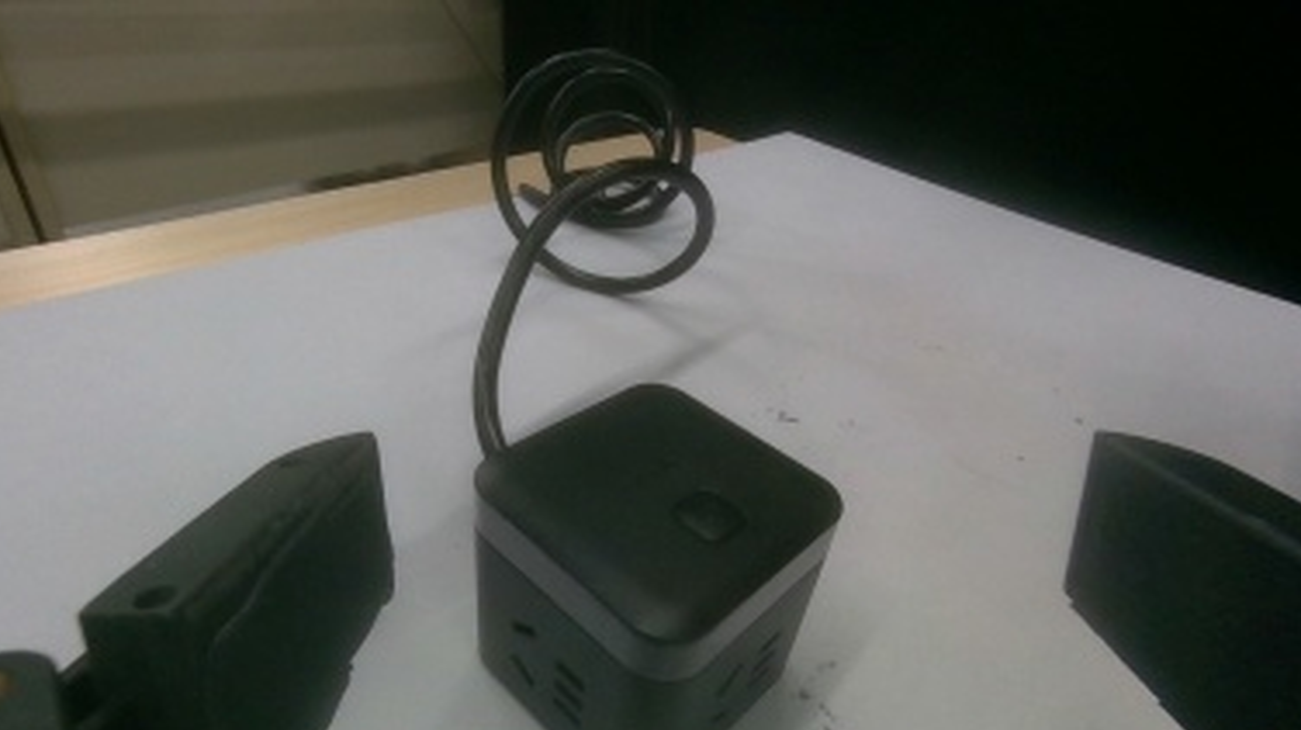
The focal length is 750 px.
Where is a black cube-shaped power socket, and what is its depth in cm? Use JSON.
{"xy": [659, 524], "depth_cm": 14.4}
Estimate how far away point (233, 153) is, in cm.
137.3
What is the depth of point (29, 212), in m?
1.195
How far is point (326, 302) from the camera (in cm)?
30.3
